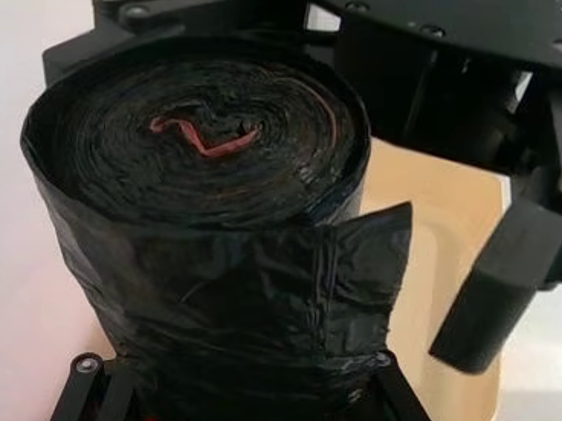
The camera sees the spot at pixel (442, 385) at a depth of 0.492 m.
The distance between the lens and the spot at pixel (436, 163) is 0.655 m.
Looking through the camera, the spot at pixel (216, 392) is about 0.100 m away.
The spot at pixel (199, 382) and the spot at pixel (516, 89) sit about 0.081 m from each other.
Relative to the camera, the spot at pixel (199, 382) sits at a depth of 0.097 m.
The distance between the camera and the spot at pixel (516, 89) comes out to 0.120 m.
